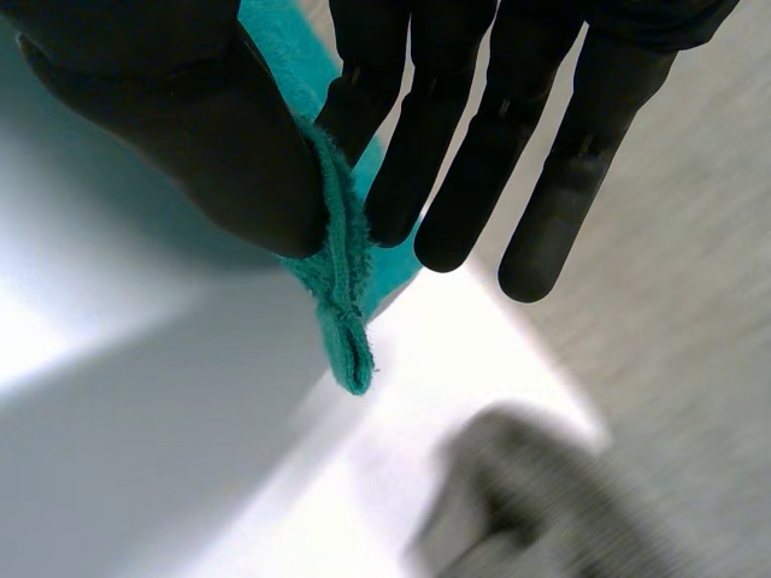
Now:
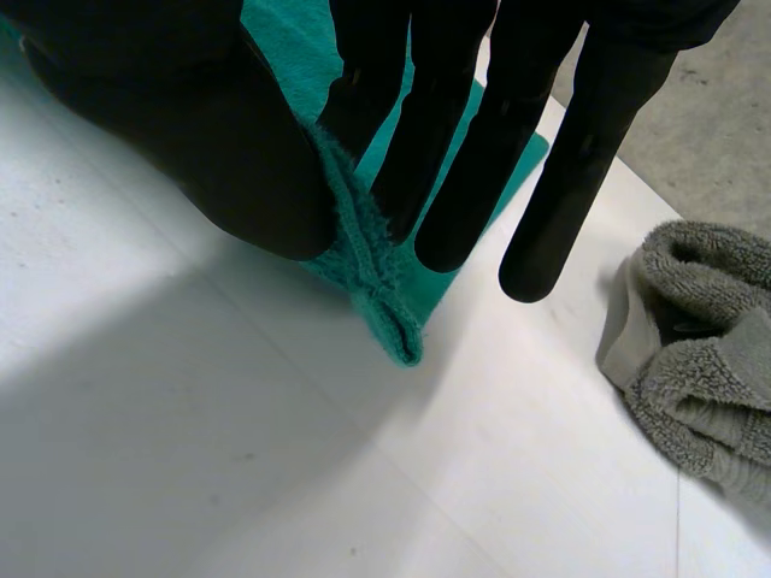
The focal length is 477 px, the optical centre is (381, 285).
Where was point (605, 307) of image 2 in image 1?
[430, 481]
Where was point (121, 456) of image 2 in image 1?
out of view
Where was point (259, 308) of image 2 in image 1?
out of view
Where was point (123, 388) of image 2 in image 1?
out of view
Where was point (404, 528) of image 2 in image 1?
out of view
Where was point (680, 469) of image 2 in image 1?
out of view
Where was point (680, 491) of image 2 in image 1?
out of view
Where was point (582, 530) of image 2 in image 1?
out of view
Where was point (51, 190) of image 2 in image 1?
out of view
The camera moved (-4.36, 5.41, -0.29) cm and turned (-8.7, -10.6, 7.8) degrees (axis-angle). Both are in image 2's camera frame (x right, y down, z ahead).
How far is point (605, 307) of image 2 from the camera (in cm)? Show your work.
Same point in image 1: (430, 481)
Lens distortion: small
Without the rotation = (430, 481) rotated by (8.7, 10.6, -7.8) degrees = (539, 393)
Parallax in y = 393 - 307 = 86 px
Pixels from centre = 393 - 285 = 108 px
Depth = (focal length * move down - pixels from centre * move ahead) / parallax = (477 * 5.41 - 108 * (-0.29)) / 86 = (2580.57 - (-31.32)) / 86 = 2611.89 / 86 = 30.4 cm
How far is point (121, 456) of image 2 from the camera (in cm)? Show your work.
Same point in image 1: out of view, so can't triangulate
Depth: about 11.9 cm
